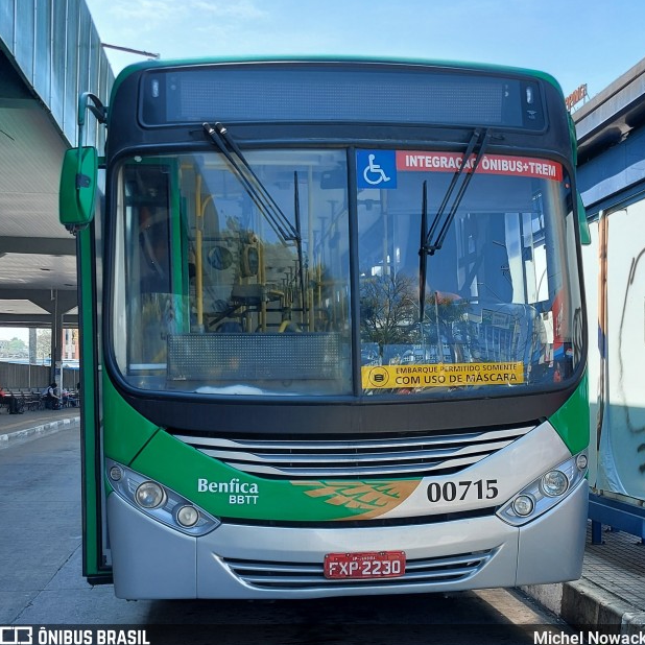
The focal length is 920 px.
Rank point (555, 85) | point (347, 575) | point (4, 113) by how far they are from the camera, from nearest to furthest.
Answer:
point (347, 575) < point (555, 85) < point (4, 113)

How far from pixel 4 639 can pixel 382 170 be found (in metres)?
3.56

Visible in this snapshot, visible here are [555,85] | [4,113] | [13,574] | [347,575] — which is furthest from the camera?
[4,113]

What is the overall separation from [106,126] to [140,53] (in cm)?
1248

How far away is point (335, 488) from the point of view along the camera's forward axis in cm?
464

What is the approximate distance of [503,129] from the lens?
524 centimetres

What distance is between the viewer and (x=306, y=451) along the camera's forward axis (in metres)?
4.70

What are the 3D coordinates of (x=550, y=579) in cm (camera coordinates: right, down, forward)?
(121, 136, 488)

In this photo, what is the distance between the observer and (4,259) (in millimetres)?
34011

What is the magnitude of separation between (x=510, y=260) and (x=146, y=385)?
2117 millimetres

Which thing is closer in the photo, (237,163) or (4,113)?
(237,163)

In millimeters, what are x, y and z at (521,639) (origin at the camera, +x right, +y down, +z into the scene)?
(1176, 1874, 5459)

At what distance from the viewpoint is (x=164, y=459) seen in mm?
4705

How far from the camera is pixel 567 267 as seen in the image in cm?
521

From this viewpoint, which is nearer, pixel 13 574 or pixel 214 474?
pixel 214 474

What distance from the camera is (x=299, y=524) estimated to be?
4.64m

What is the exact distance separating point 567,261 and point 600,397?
107 inches

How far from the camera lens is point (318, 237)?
4.93 metres

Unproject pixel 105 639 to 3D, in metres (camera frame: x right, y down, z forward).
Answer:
(-1.30, 1.90, 5.53)

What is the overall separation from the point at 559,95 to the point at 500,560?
8.87 feet

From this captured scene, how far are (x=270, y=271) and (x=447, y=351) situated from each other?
3.41ft

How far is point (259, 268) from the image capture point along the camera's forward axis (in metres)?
4.96

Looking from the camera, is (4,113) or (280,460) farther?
(4,113)
